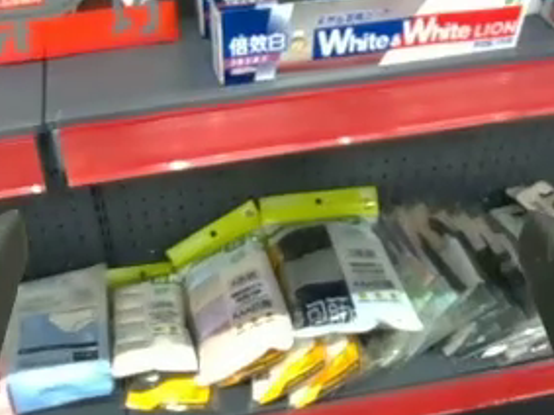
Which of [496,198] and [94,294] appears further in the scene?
[496,198]

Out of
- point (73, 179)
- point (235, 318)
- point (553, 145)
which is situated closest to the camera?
point (73, 179)

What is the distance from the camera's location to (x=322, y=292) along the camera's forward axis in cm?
73.9

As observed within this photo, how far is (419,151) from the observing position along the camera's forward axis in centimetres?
91.1

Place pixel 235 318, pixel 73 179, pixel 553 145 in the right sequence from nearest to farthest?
pixel 73 179 → pixel 235 318 → pixel 553 145

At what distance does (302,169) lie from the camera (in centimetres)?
87.3

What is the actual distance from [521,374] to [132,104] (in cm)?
56.3

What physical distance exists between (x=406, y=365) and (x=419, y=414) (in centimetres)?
5.7

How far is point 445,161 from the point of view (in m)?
0.933

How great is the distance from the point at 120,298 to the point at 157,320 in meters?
0.065

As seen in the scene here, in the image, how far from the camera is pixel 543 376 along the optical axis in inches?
30.51

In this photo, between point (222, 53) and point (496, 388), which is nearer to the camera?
point (222, 53)

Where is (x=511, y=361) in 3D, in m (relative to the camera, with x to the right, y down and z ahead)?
(0.267, 0.179, 0.771)

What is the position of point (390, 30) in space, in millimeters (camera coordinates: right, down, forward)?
(76, -123, 478)

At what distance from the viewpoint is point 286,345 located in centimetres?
71.9

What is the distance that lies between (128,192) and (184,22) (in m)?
0.311

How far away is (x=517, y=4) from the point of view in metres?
0.494

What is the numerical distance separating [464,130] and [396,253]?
0.200 metres

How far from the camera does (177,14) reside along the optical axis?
1.714ft

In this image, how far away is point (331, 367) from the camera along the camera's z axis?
2.364ft

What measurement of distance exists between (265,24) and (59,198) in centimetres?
44.7

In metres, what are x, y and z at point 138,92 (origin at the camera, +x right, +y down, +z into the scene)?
(-0.101, -0.081, 0.463)

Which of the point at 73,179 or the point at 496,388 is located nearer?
the point at 73,179
